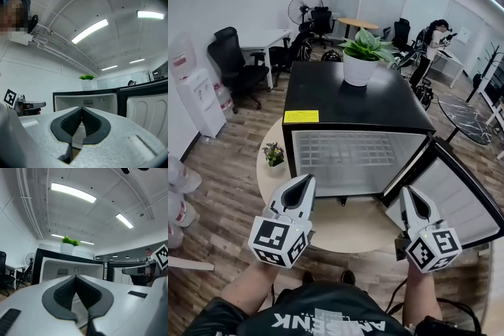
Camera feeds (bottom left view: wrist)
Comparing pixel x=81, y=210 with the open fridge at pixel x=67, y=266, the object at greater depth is pixel x=81, y=210.
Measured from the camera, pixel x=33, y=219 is 194 centimeters away.
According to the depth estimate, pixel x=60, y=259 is 19 centimeters from the camera.
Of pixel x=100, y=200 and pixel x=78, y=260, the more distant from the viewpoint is pixel x=100, y=200.
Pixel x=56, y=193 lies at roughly 163 centimeters from the camera.
